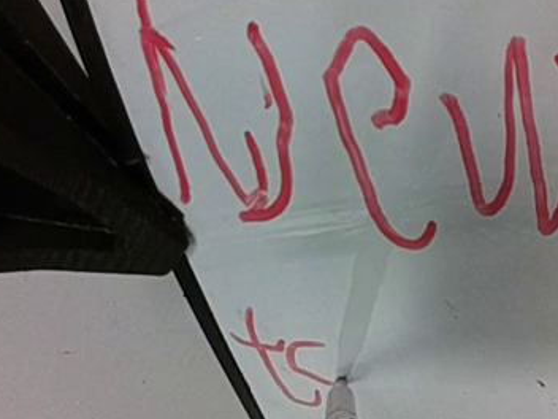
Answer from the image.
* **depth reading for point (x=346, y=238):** 121 millimeters
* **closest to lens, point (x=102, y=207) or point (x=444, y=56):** point (x=444, y=56)
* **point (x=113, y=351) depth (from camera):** 273 millimeters
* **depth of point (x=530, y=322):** 126 millimeters
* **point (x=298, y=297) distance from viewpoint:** 139 millimeters
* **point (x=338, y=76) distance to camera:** 94 millimeters
